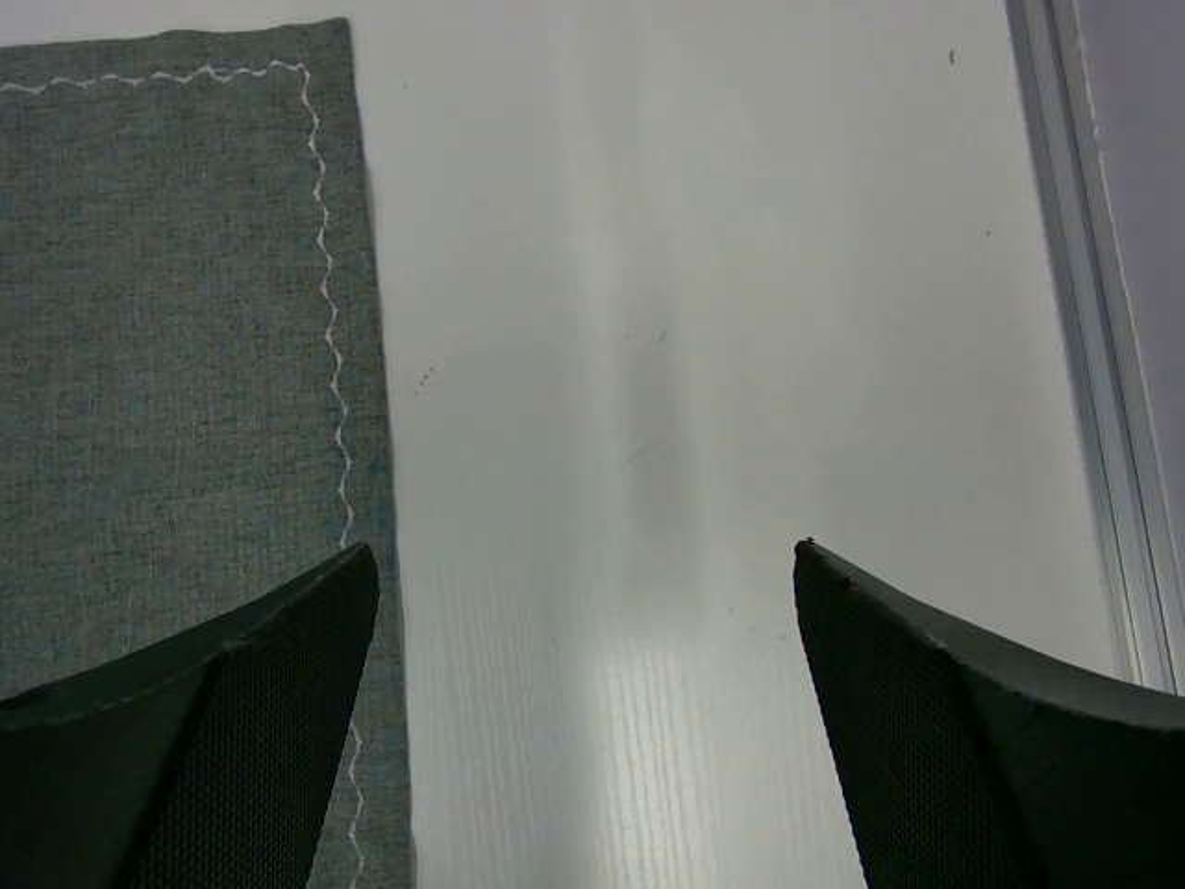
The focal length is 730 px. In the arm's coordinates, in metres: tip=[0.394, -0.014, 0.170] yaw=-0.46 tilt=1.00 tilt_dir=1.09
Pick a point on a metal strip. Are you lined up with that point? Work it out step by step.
Metal strip: pixel (1084, 258)
Going straight down, the gripper lands at: (571, 547)
Error right in the image ≈ 0.236 m
Error up in the image ≈ 0.130 m
Image right, in the arm's axes = (cos(yaw), sin(yaw)) = (cos(-0.46), sin(-0.46)) = (0.896, -0.444)
Image up, in the arm's axes = (-sin(yaw), cos(yaw)) = (0.444, 0.896)
Move = error right · image right + error up · image up = 0.236 · (0.896, -0.444) + 0.130 · (0.444, 0.896) = (0.269, 0.012) m
Target = tip + move = (0.394, -0.014) + (0.269, 0.012) = (0.663, -0.002) m
Distance to move = √(0.269² + 0.012²) = 0.269 m
Lined up (within 0.02 m)? 0.269 ≥ 0.02, so no
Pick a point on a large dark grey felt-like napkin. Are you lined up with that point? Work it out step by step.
Large dark grey felt-like napkin: pixel (195, 436)
Going straight down, the gripper lands at: (571, 547)
Error right in the image ≈ -0.159 m
Error up in the image ≈ 0.047 m
Image right, in the arm's axes = (cos(yaw), sin(yaw)) = (cos(-0.46), sin(-0.46)) = (0.896, -0.444)
Image up, in the arm's axes = (-sin(yaw), cos(yaw)) = (0.444, 0.896)
Move = error right · image right + error up · image up = -0.159 · (0.896, -0.444) + 0.047 · (0.444, 0.896) = (-0.122, 0.113) m
Target = tip + move = (0.394, -0.014) + (-0.122, 0.113) = (0.272, 0.099) m
Distance to move = √((-0.122)² + 0.113²) = 0.166 m
Lined up (within 0.02 m)? 0.166 ≥ 0.02, so no
